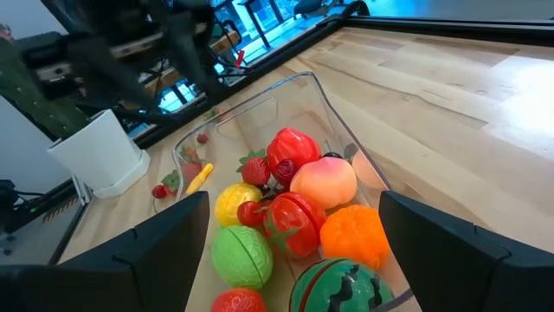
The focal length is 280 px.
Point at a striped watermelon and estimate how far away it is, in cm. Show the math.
Position in the image: (339, 286)
Opposite edges: (294, 285), (387, 285)
Apparent size = 387 − 294 = 93 px
Physical size ≈ 5.3 cm
Distance = focal length × physical size / apparent size = 280 × 5.3 / 93 = 16.0 cm
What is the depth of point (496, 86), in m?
0.302
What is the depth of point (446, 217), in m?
0.081
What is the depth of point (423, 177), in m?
0.258
